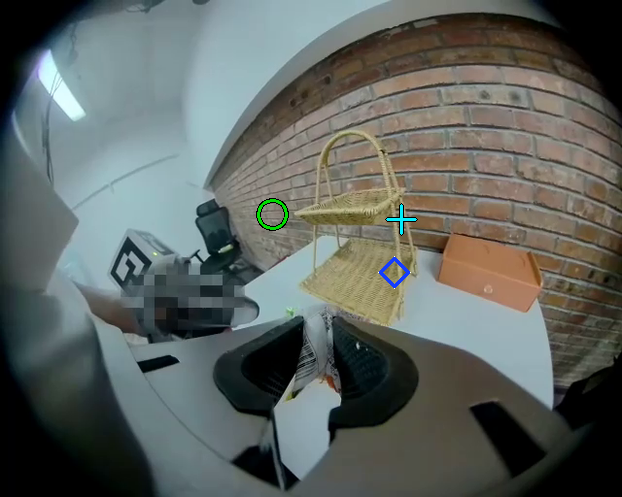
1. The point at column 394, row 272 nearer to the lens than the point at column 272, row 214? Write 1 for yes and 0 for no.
1
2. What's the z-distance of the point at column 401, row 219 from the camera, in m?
0.44
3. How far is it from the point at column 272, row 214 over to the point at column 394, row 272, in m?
0.88
